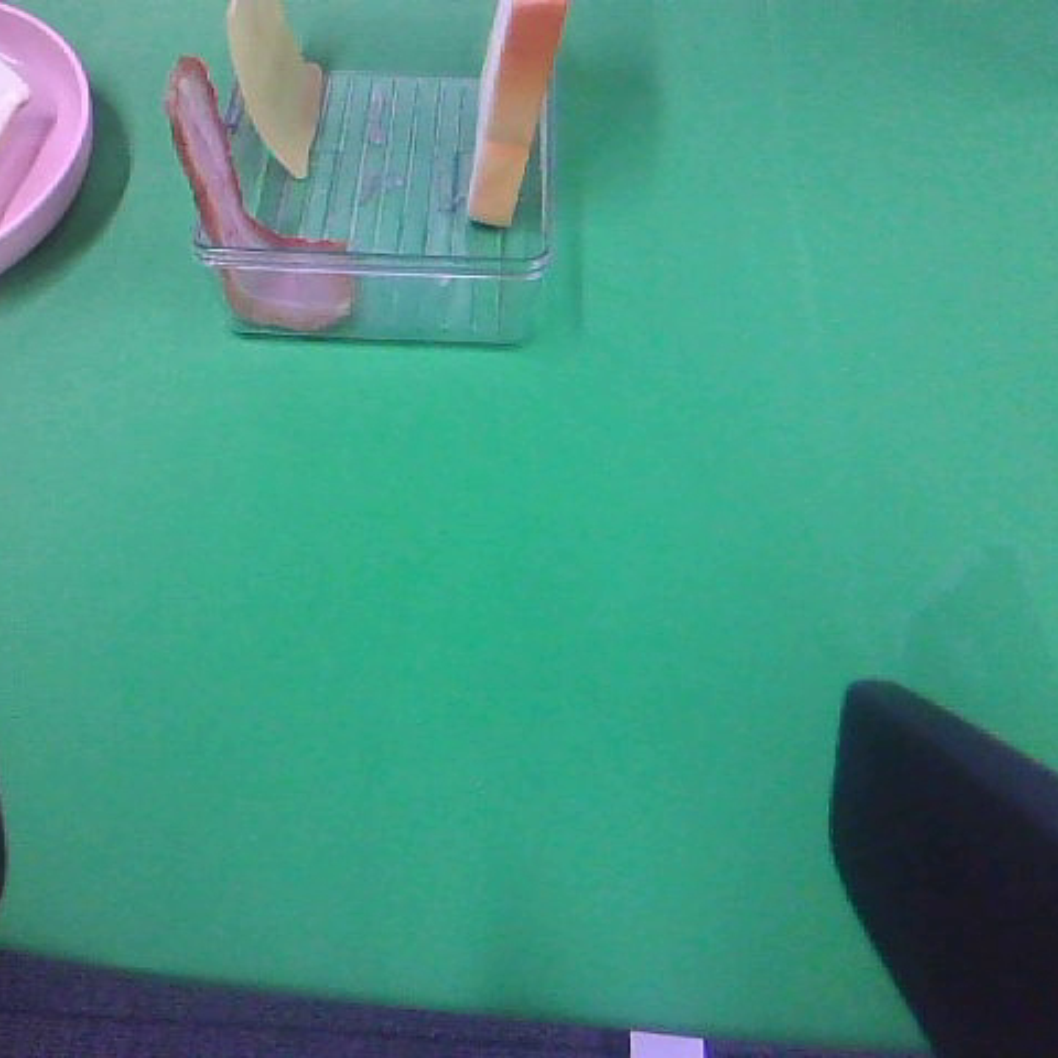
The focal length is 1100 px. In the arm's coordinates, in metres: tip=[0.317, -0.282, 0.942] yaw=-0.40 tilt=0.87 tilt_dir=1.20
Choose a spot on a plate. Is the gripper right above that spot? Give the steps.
Plate: at (27, 186)
Spot straight below the gripper: (405, 971)
Error right in the picture ≈ -0.163 m
Error up in the picture ≈ 0.322 m
Picture right, in the arm's axes = (cos(yaw), sin(yaw)) = (cos(-0.40), sin(-0.40)) = (0.921, -0.389)
Picture up, in the arm's axes = (-sin(yaw), cos(yaw)) = (0.389, 0.921)
Move = error right × picture right + error up × picture up = -0.163 × (0.921, -0.389) + 0.322 × (0.389, 0.921) = (-0.025, 0.360) m
Target = tip + move = (0.317, -0.282) + (-0.025, 0.360) = (0.292, 0.078) m
Length of the move = √((-0.025)² + 0.360²) = 0.361 m
Lined up (within 0.02 m)? 0.361 ≥ 0.02, so no
